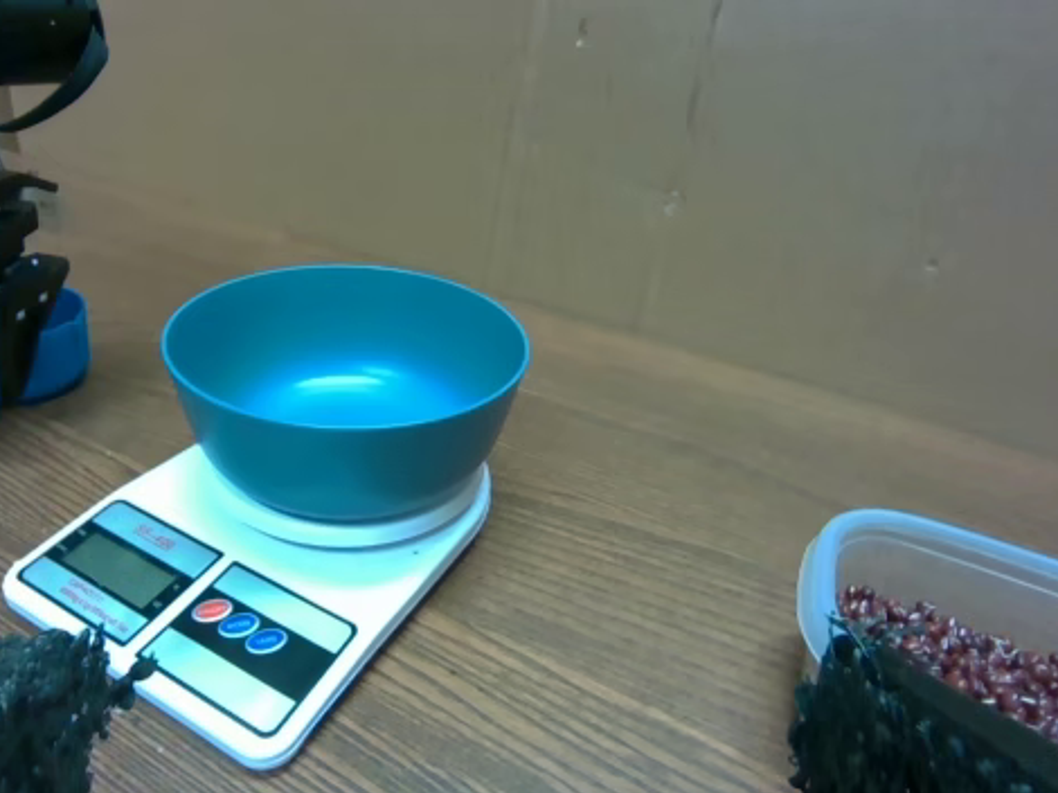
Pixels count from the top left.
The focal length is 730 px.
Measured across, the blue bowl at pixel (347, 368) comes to 0.14 m.
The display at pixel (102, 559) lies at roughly 0.32 m from the camera.
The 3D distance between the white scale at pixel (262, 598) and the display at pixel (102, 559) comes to 0.08 m.
